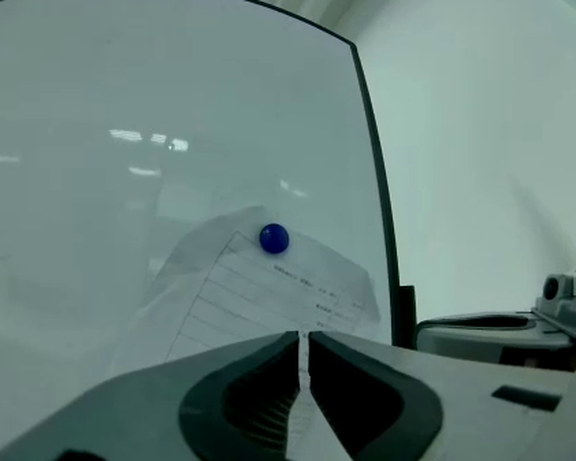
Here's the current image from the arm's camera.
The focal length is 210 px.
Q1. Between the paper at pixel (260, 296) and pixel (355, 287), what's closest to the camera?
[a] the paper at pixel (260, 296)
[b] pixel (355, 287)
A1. a

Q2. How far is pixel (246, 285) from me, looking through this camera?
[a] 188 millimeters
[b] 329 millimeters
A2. a

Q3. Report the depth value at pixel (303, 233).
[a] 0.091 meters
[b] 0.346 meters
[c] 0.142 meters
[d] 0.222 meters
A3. d

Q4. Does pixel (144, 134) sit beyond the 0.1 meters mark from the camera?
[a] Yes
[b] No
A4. a

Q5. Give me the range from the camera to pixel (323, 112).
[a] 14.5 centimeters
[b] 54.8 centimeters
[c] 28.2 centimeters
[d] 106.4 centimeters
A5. c

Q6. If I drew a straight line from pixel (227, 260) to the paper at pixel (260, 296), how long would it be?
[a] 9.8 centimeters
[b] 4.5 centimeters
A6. b

